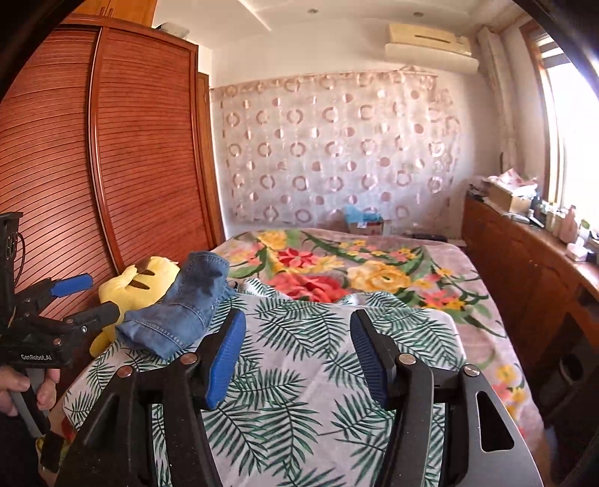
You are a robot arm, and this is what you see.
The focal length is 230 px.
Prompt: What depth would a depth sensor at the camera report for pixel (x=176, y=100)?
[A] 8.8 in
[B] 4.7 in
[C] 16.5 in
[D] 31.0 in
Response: D

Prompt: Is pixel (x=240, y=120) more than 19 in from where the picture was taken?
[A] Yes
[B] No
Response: A

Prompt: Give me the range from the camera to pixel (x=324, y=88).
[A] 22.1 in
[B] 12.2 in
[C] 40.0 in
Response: C

